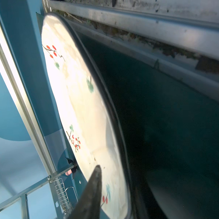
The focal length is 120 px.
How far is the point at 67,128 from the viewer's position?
22.2 centimetres

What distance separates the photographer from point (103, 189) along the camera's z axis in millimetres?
73

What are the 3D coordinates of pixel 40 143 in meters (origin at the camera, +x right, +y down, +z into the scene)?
(-0.229, 0.103, 0.427)

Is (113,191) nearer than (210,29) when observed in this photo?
No

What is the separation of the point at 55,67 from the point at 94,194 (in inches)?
6.07

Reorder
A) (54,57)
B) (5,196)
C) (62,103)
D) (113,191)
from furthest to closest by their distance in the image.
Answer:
(5,196) > (62,103) > (54,57) > (113,191)

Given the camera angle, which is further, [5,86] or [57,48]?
[5,86]

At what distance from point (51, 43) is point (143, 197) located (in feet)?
0.50

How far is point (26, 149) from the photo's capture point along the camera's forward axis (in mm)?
466

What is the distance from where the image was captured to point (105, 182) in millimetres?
78

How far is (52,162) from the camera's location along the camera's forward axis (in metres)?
0.51

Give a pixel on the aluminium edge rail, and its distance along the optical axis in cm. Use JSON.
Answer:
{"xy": [183, 37], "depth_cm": 4.6}

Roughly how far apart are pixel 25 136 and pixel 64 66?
0.39 meters

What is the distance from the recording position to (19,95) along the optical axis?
0.32m

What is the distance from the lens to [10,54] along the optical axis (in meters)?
0.25

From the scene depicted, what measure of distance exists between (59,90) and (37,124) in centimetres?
23.8

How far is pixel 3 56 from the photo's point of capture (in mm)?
253

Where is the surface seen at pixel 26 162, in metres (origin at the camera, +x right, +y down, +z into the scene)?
(-0.320, 0.188, 0.500)
